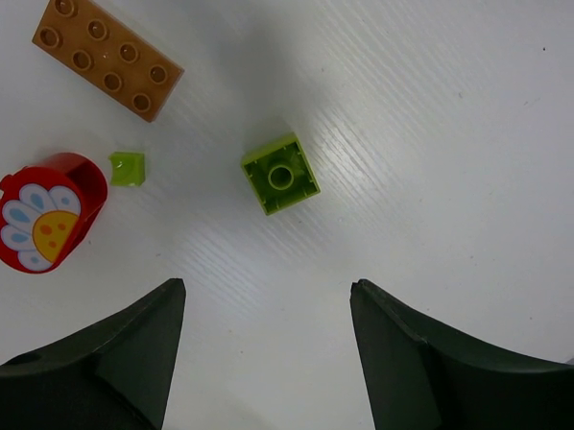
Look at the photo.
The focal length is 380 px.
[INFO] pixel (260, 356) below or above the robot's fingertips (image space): below
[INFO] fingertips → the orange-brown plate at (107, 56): 13.4 cm
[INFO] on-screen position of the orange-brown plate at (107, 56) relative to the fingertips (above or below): above
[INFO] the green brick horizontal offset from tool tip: right by 0.8 cm
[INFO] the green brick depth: 20.1 cm
